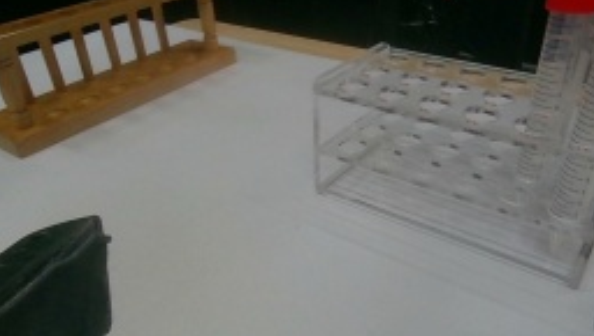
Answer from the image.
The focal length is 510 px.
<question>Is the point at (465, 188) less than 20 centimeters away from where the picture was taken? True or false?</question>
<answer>False.</answer>
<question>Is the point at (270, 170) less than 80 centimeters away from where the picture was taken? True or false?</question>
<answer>True.</answer>
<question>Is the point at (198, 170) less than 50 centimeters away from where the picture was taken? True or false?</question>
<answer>True.</answer>
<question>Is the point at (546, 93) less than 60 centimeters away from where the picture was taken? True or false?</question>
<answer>True.</answer>
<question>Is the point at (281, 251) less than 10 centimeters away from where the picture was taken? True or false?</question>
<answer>False.</answer>
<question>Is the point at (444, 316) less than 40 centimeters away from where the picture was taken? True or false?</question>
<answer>True.</answer>
